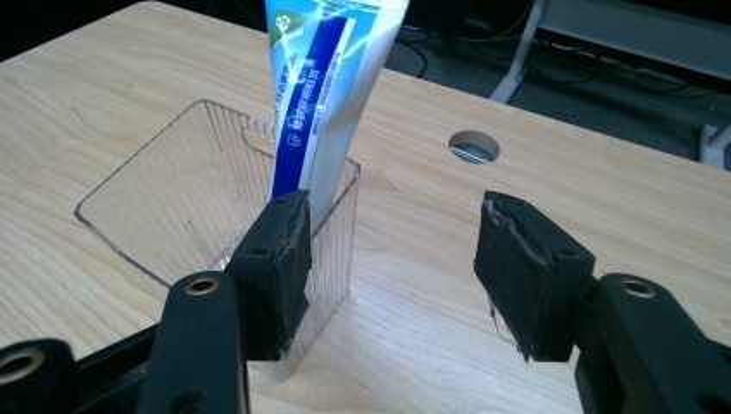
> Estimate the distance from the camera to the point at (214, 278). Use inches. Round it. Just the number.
3
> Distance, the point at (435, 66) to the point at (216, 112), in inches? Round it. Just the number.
62
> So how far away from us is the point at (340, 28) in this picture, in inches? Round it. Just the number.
5
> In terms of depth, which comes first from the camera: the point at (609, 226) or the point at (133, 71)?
point at (609, 226)
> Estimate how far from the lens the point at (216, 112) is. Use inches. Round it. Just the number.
8
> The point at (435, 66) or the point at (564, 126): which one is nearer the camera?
point at (564, 126)
